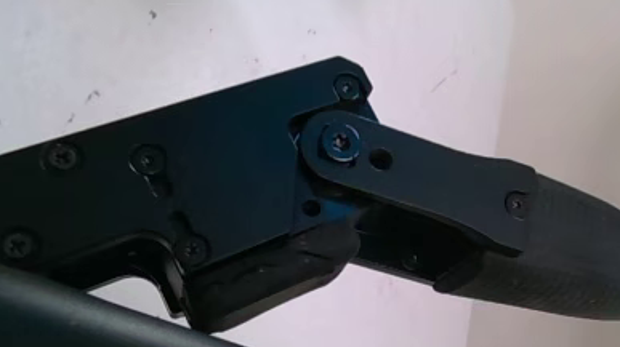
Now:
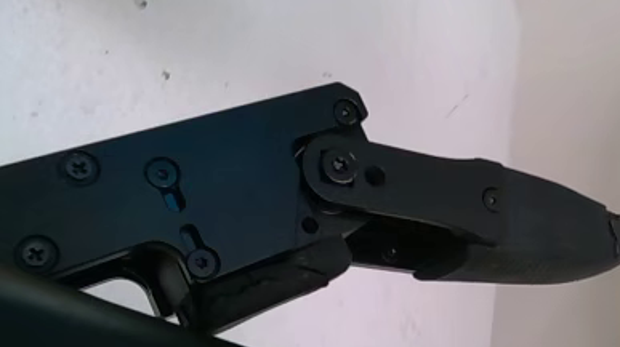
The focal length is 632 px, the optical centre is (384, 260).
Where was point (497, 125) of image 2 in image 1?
[486, 106]
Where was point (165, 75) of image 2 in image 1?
[152, 15]
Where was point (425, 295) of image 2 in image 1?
hidden
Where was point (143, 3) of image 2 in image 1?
out of view
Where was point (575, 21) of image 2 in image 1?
[572, 12]
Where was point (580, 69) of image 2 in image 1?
[574, 59]
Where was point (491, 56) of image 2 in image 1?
[482, 38]
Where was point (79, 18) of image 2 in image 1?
out of view
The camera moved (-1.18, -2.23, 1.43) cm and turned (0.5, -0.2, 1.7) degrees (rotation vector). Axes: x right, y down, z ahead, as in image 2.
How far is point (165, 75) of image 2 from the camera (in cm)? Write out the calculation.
Same point in image 1: (152, 15)
Lens distortion: small
With the camera's turn undone = (152, 15) rotated by (-0.5, 0.2, -1.7) degrees = (148, 29)
Shift in y = 29 − 75 = -46 px
Pixels from centre = 29 − 260 = -231 px
Depth = (focal length × move down − pixels from centre × move ahead) / shift = (632 × (-2.23) − (-231) × 1.43) / (-46) = (-1409.36 − (-330.33)) / (-46) = -1079.03 / (-46) = 23.5 cm
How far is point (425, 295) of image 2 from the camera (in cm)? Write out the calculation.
Same point in image 1: hidden, so can't triangulate
Estimated depth ≈ 48.3 cm
